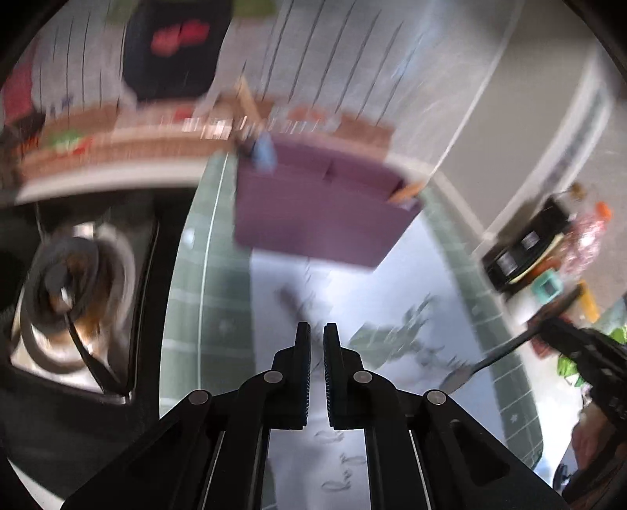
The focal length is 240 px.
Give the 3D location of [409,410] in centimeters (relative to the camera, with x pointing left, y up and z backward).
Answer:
(-3.1, -4.7, -6.4)

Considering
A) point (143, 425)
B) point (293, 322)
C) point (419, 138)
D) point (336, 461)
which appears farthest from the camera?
point (419, 138)

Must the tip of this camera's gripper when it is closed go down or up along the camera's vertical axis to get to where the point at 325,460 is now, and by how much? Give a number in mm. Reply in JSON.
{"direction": "down", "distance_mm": 127}

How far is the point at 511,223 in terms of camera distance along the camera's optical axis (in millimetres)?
349

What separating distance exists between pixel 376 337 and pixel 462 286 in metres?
0.20

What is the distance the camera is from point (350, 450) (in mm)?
161

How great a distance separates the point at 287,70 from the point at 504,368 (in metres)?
0.54

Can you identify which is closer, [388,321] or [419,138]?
[388,321]

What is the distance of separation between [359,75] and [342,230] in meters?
0.27

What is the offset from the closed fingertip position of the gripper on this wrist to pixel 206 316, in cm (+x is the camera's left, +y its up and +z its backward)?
(9.6, -1.0, -6.5)

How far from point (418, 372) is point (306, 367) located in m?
0.20

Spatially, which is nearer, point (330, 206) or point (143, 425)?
point (143, 425)

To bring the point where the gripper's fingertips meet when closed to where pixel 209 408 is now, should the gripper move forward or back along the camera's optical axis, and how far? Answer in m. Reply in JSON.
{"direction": "back", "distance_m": 0.071}

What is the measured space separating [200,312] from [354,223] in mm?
168

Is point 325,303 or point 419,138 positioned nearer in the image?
point 325,303

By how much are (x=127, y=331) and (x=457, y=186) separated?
1.879 feet

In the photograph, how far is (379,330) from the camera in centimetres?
24.8

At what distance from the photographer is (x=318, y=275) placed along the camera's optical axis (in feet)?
0.89

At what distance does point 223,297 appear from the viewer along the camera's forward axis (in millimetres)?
216

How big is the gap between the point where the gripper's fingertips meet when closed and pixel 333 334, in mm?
21

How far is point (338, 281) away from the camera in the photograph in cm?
27.4

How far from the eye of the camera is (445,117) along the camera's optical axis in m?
0.36

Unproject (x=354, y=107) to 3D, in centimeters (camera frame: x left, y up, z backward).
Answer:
(-6.6, 26.2, -33.6)

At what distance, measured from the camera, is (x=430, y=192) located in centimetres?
46.1

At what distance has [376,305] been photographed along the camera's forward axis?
26.8cm

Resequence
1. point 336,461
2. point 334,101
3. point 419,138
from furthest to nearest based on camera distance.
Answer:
1. point 419,138
2. point 334,101
3. point 336,461

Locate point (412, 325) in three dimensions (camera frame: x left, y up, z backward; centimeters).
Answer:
(-11.7, -7.2, -26.4)
